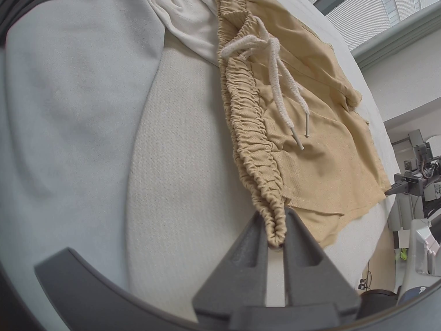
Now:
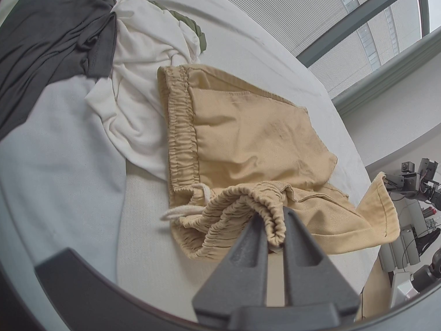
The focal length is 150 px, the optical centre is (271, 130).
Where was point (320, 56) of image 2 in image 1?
[335, 6]
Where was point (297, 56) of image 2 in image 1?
[313, 4]
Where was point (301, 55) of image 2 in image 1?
[316, 4]
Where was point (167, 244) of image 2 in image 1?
[206, 122]
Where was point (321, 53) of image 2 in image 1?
[338, 2]
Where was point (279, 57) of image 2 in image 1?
out of view
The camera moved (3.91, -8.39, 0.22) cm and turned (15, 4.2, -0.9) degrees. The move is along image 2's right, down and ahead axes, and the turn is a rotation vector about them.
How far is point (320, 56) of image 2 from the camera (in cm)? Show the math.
In image 1: (335, 6)
Lens distortion: too large to triangulate
Depth by eye ~ 130.6 cm
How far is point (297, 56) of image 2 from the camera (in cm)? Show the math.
In image 1: (313, 4)
Lens distortion: too large to triangulate
Depth by eye ~ 140.4 cm
